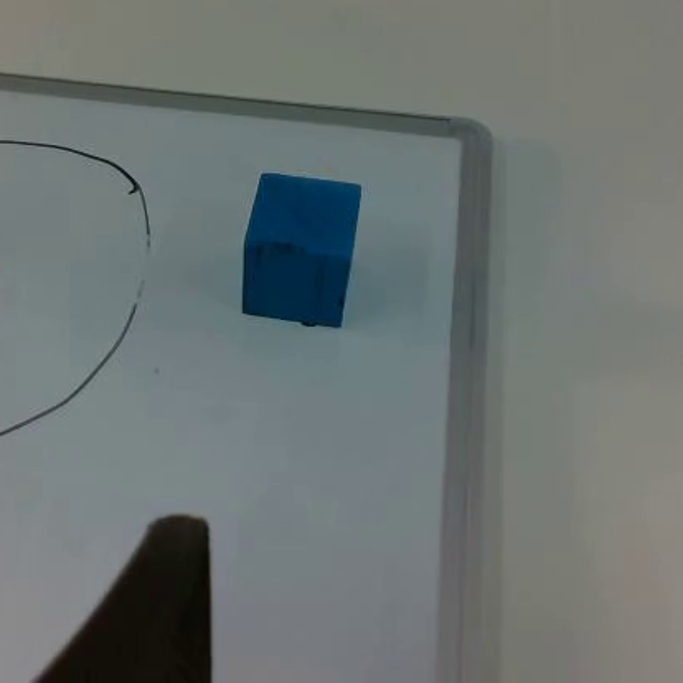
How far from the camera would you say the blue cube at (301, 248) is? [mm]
Somewhere near 456 mm.

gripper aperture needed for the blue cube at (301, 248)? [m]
0.050 m wide.

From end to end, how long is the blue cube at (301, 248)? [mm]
Probably 70 mm.

